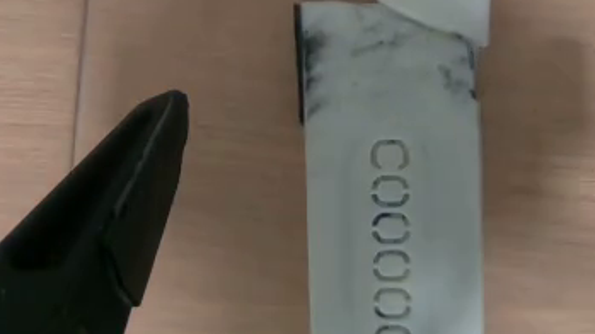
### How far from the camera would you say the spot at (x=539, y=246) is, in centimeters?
16.0cm from the camera.

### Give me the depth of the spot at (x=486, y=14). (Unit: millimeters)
It's about 147mm away.

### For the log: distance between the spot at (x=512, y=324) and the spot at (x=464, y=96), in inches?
Somewhere around 2.7in.

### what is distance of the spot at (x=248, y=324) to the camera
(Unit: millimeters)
166mm.

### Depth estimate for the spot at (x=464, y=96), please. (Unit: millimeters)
I'd estimate 145mm.

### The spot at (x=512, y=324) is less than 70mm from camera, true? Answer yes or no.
no

